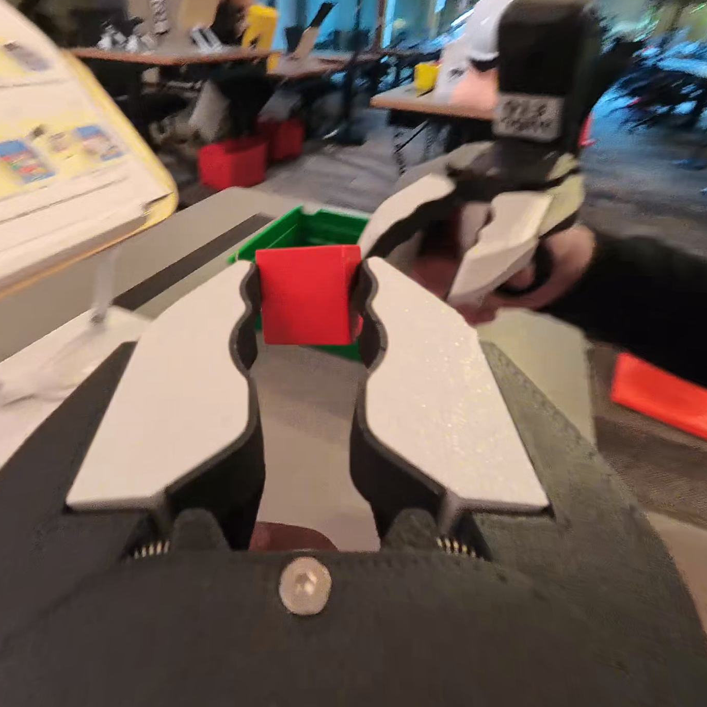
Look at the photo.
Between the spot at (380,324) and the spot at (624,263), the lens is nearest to the spot at (380,324).
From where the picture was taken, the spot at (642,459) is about 1398 mm away.
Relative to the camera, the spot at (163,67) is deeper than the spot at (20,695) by 2029 mm.
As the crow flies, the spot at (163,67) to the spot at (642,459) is 2821 mm.
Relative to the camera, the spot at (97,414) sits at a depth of 73 mm.
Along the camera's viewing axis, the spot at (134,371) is 81 mm out.
